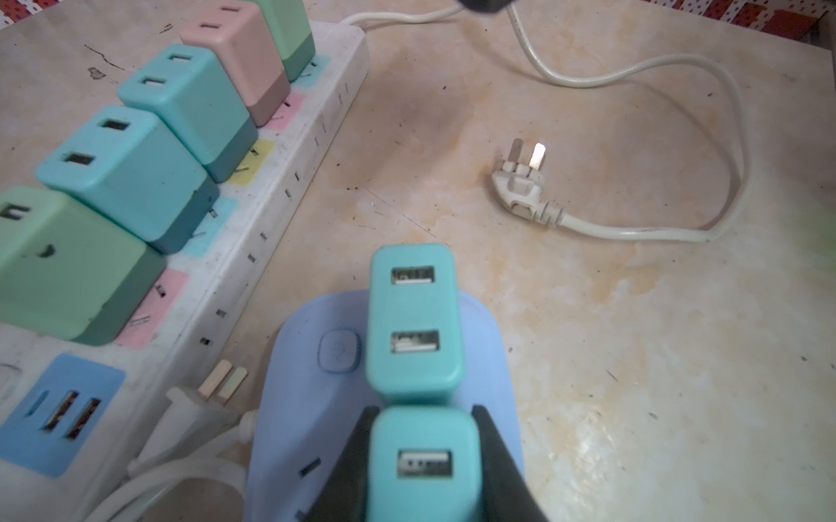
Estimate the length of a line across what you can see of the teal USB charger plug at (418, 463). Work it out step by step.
Actual size: about 2.5 cm
Edges: (369, 463), (481, 463)
Size in pixels = 481 - 369 = 112 px
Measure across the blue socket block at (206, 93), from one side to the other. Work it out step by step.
Actual size: about 3.8 cm
Edges: (174, 132), (225, 72)
Size in pixels = sqrt((225 - 174)^2 + (132 - 72)^2) = 79 px
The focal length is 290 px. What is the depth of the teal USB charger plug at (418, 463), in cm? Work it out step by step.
Depth = focal length * actual size / size in pixels = 290 * 2.5 / 112 = 6.5 cm
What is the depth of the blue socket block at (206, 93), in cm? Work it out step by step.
Depth = focal length * actual size / size in pixels = 290 * 3.8 / 79 = 13.9 cm
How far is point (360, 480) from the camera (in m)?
0.066
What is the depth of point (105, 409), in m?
0.111
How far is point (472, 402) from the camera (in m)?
0.114
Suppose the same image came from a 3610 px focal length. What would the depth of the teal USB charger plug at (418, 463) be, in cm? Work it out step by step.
Depth = focal length * actual size / size in pixels = 3610 * 2.5 / 112 = 80.6 cm
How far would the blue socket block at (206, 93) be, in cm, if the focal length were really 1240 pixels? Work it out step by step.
Depth = focal length * actual size / size in pixels = 1240 * 3.8 / 79 = 59.6 cm
